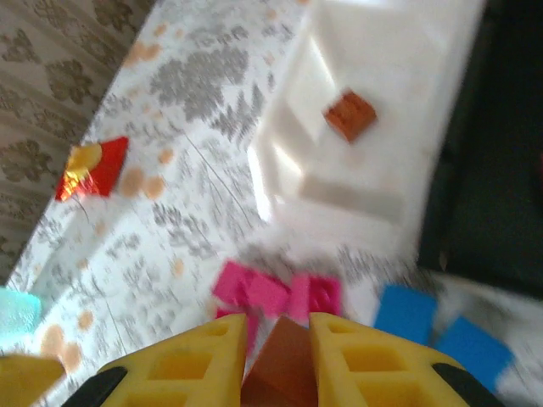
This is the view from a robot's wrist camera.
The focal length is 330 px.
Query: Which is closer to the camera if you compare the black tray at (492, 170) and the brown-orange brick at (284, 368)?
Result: the brown-orange brick
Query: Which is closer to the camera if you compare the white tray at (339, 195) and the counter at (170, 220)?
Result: the white tray
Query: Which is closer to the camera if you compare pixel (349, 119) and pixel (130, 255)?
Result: pixel (349, 119)
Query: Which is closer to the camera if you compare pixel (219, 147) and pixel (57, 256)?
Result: pixel (219, 147)
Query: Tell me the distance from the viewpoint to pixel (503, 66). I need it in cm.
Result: roughly 24.9 cm
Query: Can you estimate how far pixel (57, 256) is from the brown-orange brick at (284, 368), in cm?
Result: roughly 43.8 cm
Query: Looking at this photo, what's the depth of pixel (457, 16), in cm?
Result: roughly 22.4 cm
